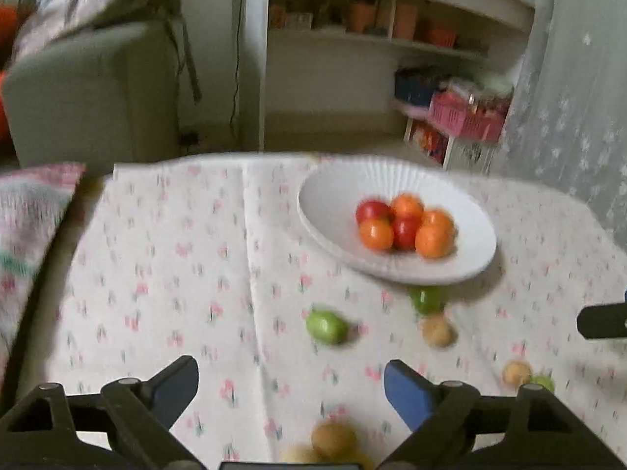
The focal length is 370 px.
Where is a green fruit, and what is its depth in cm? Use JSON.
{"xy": [325, 325], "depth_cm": 27.4}
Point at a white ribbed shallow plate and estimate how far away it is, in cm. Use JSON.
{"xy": [333, 190], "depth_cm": 39.4}
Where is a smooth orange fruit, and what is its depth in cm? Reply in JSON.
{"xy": [407, 206], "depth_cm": 36.6}
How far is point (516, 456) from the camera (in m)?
0.057
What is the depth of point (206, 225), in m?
0.388
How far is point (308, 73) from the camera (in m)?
1.230
